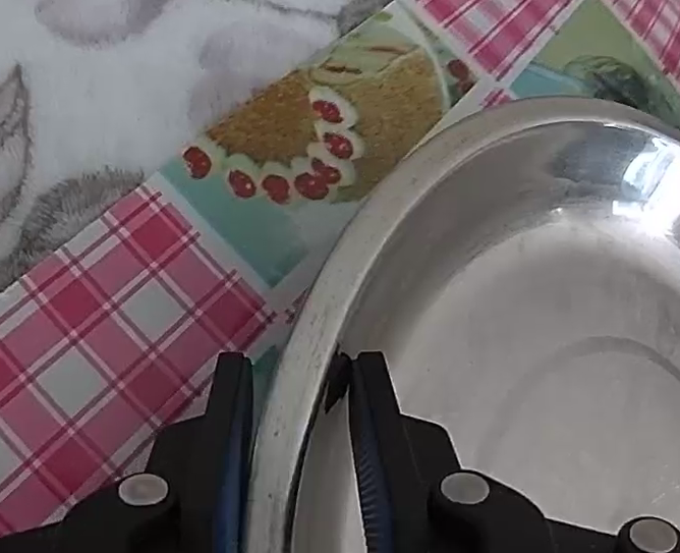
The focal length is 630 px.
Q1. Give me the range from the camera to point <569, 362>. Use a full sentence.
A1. The camera sees point <569, 362> at a depth of 166 mm.

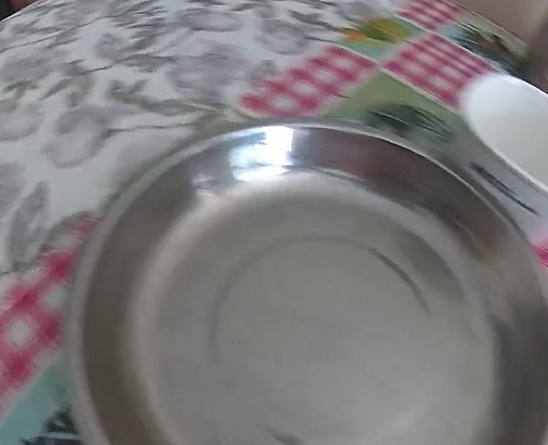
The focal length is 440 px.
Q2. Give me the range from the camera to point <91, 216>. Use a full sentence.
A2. The camera sees point <91, 216> at a depth of 239 mm.

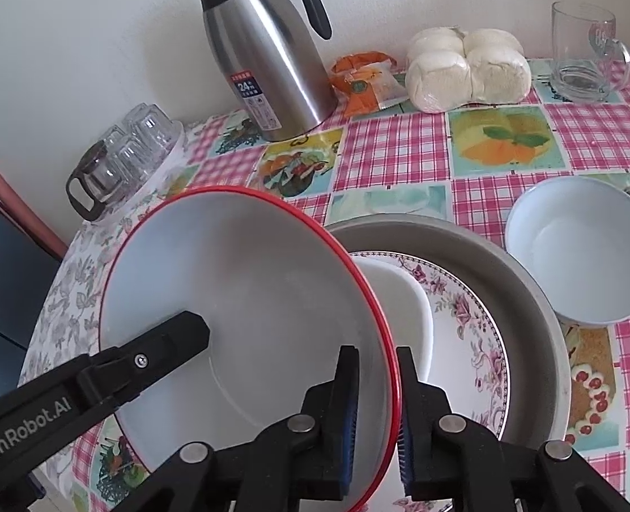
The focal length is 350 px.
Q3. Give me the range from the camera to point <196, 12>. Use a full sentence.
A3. The camera sees point <196, 12> at a depth of 473 mm.

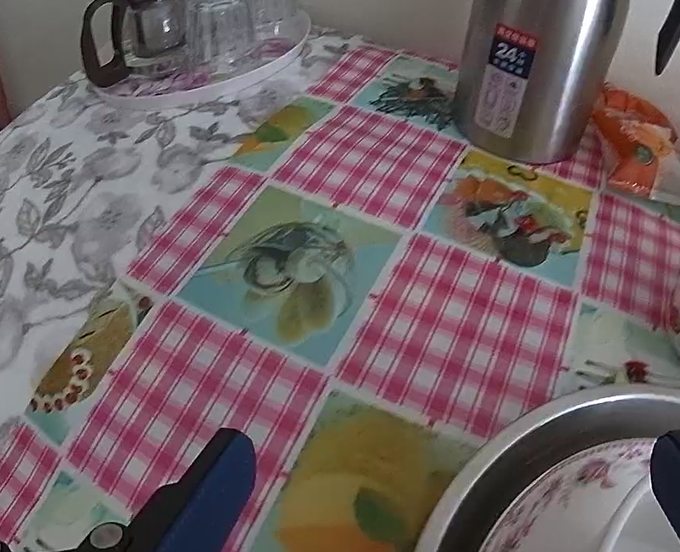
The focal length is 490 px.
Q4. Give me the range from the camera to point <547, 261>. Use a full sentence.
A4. The camera sees point <547, 261> at a depth of 320 mm.

